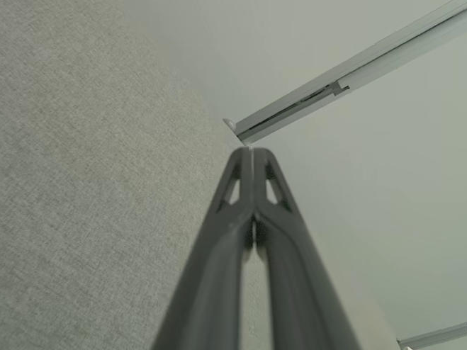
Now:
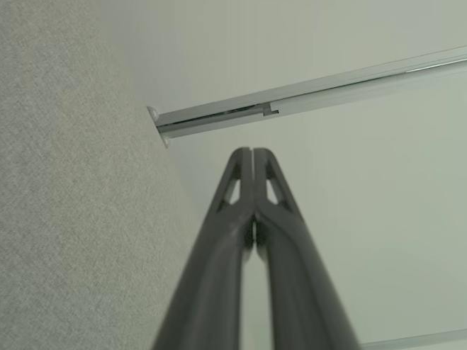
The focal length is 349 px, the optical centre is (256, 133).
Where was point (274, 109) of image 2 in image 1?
[344, 86]
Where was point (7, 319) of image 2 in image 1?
[143, 312]
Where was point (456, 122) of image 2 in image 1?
out of view
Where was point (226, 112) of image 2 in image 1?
[298, 102]
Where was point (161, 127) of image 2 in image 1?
[240, 135]
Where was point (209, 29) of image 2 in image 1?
[259, 28]
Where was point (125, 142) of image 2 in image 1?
[207, 148]
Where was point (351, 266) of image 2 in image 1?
out of view
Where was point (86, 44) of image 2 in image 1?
[152, 71]
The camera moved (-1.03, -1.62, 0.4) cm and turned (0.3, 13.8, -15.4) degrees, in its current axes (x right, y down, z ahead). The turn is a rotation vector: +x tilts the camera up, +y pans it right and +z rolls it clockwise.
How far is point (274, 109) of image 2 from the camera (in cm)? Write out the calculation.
Match in image 1: (344, 86)
Lens distortion: small
Without the rotation = (344, 86) rotated by (-0.3, -13.8, 15.4) degrees = (268, 103)
Shift in x = 268 − 274 = -6 px, too small to triangulate
Estimated depth ≈ 78.9 cm
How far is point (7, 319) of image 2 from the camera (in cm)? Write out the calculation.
Match in image 1: (143, 312)
Lens distortion: too large to triangulate
Estimated depth ≈ 16.7 cm
